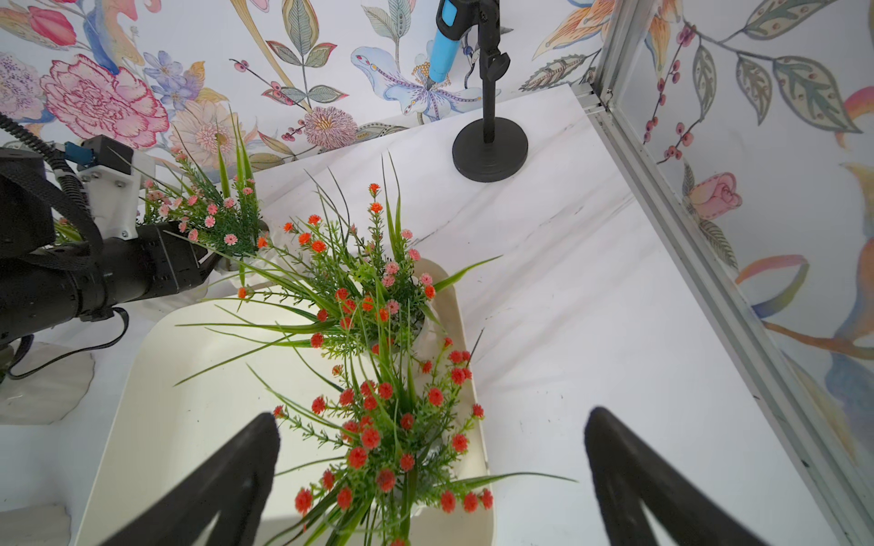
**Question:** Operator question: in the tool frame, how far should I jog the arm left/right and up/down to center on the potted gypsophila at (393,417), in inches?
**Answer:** Move 0.9 inches to the left and 3.5 inches down.

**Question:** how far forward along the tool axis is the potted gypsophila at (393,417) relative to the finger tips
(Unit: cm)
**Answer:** 7.5 centimeters ahead.

